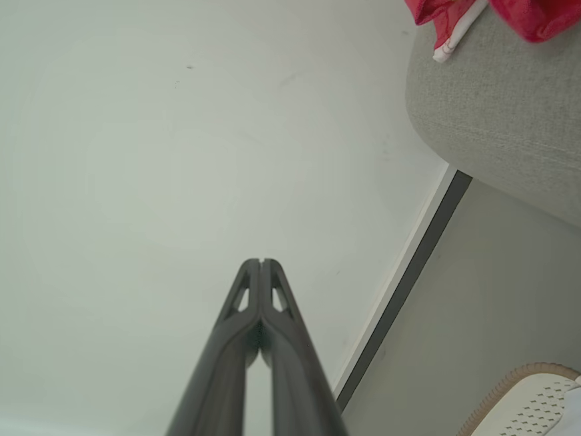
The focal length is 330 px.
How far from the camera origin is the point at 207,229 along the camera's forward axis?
0.671 m

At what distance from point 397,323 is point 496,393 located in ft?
1.443

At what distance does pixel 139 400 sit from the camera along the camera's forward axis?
83.7 centimetres

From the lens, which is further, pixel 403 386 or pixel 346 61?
pixel 403 386

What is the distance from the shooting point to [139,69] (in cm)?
54.3

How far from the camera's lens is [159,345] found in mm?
770

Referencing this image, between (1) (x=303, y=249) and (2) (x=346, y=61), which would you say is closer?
(2) (x=346, y=61)

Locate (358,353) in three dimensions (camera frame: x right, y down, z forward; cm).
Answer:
(18.1, 36.2, 85.3)

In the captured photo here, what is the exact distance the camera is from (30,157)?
565mm

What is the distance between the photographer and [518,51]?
0.741 feet

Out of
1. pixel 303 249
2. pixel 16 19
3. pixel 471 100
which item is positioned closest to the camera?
pixel 471 100

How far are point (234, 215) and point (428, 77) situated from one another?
0.434m

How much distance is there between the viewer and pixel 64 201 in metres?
0.604

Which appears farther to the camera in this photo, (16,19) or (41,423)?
(41,423)

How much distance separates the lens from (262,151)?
0.626 metres

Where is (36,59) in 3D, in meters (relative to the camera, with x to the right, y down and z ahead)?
(-0.415, -0.261, 0.512)

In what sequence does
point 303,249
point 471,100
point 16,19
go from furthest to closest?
point 303,249
point 16,19
point 471,100

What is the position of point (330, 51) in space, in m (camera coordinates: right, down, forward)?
(0.065, -0.281, 0.579)

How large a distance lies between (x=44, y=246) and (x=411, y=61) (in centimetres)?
72.9

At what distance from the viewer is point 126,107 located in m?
0.561

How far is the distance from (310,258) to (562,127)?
22.15 inches

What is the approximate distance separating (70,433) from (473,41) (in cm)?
126.6

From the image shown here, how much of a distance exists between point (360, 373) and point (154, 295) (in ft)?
1.960
